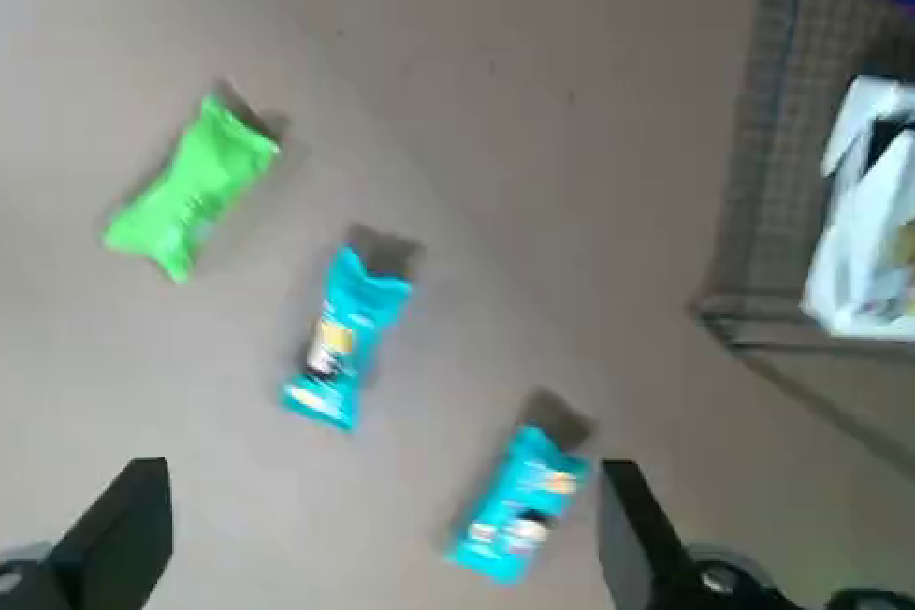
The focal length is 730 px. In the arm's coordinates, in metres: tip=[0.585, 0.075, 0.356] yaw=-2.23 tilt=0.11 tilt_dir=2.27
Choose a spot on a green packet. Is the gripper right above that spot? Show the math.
Green packet: at (221, 158)
Where the gripper would land: (430, 177)
Error right in the picture ≈ -0.137 m
Error up in the picture ≈ 0.017 m
Picture right, in the arm's axes = (cos(yaw), sin(yaw)) = (cos(-2.23), sin(-2.23)) = (-0.612, -0.790)
Picture up, in the arm's axes = (-sin(yaw), cos(yaw)) = (0.790, -0.612)
Move = error right × picture right + error up × picture up = -0.137 × (-0.612, -0.790) + 0.017 × (0.790, -0.612) = (0.097, 0.098) m
Goal = tip + move = (0.585, 0.075) + (0.097, 0.098) = (0.682, 0.173) m
Length of the move = √(0.097² + 0.098²) = 0.138 m
Lined up (within 0.02 m)? 0.138 ≥ 0.02, so no
